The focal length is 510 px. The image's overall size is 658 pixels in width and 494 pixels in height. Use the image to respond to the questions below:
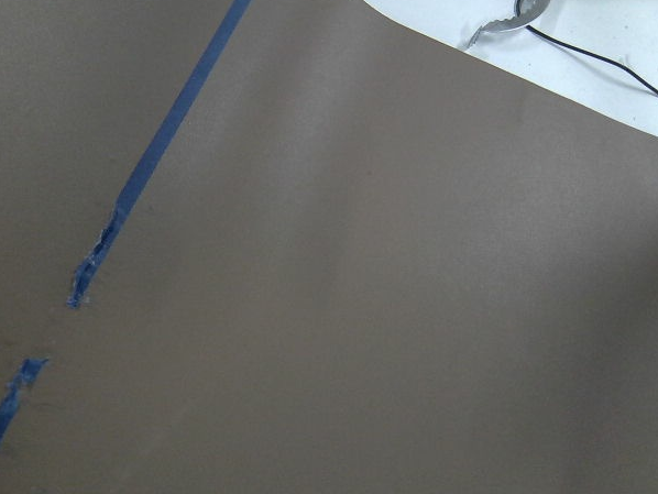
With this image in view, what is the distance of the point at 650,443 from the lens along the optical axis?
0.294m

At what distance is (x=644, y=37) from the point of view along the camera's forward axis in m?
0.524

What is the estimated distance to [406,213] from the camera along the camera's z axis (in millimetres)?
313

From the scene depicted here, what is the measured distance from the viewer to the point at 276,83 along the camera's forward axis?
326 mm

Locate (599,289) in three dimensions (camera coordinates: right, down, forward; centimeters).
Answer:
(16.9, 2.7, 31.9)

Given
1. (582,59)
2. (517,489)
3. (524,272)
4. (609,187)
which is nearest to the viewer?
(517,489)

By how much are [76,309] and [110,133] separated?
104 millimetres

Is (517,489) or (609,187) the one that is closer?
(517,489)

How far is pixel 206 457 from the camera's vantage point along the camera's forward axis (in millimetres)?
256

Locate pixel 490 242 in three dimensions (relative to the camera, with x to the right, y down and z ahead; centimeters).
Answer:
(10.0, -0.3, 31.6)

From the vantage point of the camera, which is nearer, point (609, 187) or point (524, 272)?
point (524, 272)

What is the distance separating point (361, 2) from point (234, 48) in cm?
9.7

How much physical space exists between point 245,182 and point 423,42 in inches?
6.36

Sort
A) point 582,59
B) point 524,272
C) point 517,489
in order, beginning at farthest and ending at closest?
point 582,59, point 524,272, point 517,489

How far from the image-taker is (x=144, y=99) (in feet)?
1.012

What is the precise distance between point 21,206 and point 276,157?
0.143m

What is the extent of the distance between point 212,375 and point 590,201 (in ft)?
0.860

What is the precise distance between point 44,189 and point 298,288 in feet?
0.495

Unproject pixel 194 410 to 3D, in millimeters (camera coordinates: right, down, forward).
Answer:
(-69, 84, 262)

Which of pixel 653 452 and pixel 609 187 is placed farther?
pixel 609 187

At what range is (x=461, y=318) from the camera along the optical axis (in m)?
0.299

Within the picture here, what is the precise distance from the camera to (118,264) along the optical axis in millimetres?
277

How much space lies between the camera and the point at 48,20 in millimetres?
313
